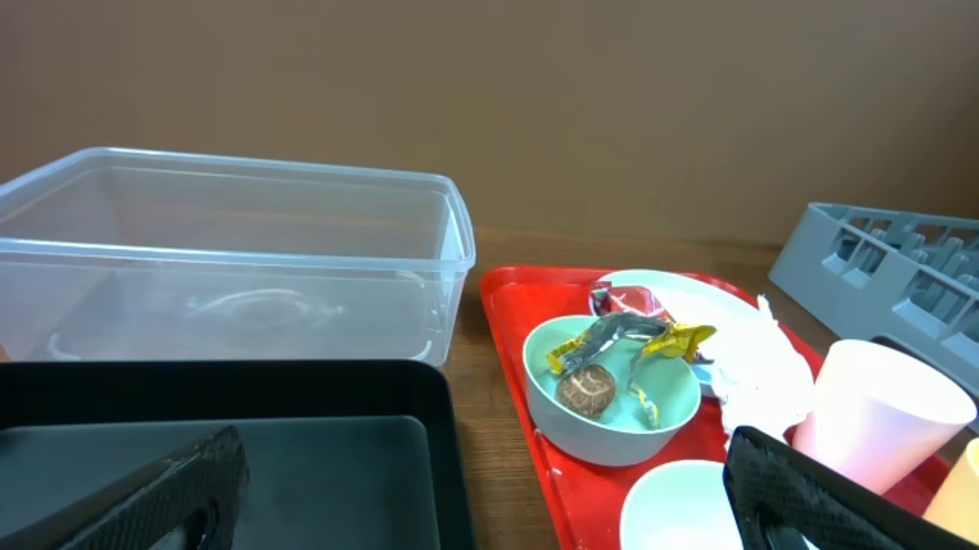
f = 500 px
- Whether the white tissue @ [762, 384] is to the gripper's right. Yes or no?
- yes
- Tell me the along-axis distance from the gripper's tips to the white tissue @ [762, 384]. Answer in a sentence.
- The fingertips would draw even with the white tissue @ [762, 384] after a forward move of 20.6 centimeters.
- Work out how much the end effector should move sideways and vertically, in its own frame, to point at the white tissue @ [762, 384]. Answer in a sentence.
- Move the gripper 19.0 centimeters to the right and 14.7 centimeters down.
